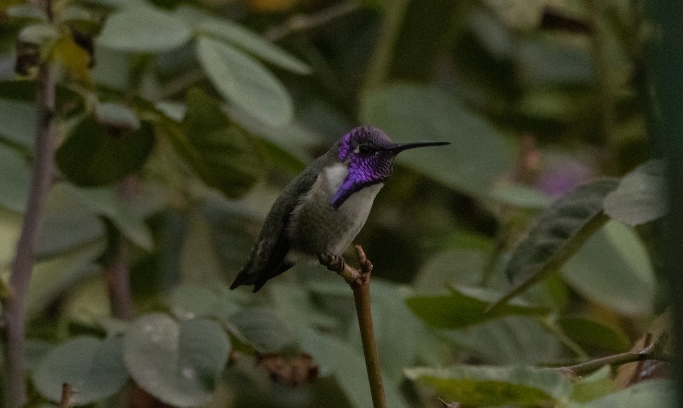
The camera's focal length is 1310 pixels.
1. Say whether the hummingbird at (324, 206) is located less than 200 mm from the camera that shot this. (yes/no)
no
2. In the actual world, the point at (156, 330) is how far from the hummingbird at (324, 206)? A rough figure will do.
63 mm
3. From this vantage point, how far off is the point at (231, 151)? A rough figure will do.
441 mm
